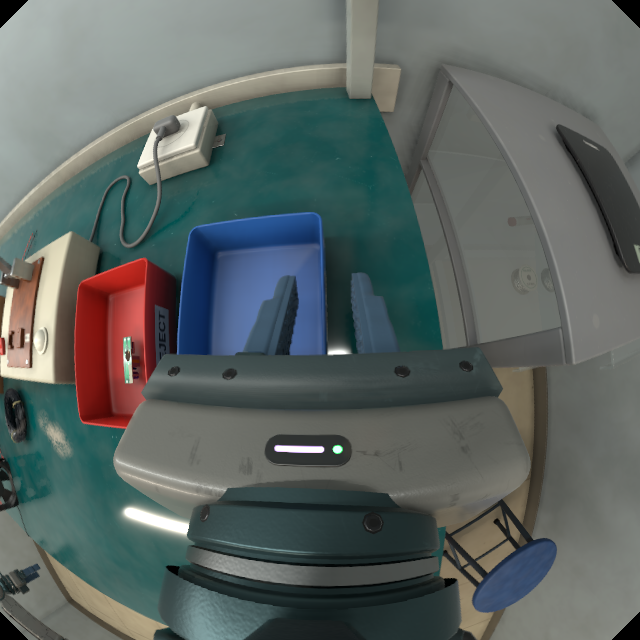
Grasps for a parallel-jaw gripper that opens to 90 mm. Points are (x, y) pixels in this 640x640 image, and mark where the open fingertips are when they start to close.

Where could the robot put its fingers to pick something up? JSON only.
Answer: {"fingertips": [[121, 362], [151, 346]]}

